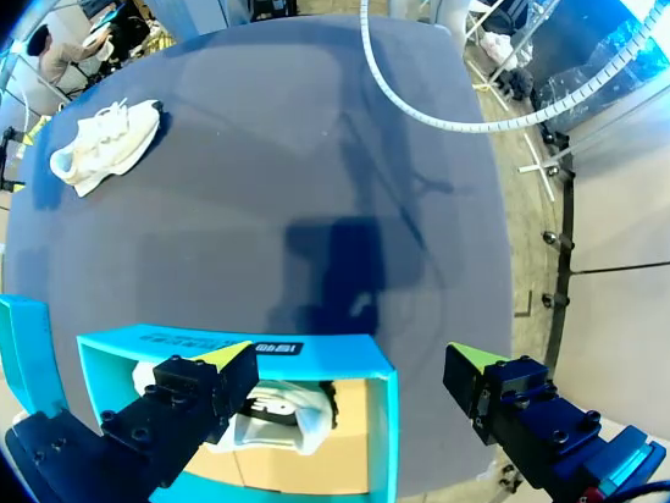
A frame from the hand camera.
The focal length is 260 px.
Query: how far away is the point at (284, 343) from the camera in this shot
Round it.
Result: 0.28m
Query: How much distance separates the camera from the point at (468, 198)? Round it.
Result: 0.35m
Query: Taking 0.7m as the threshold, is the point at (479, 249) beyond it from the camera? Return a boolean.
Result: False
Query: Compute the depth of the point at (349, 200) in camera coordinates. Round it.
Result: 0.35m
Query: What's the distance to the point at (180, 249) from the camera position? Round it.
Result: 0.34m
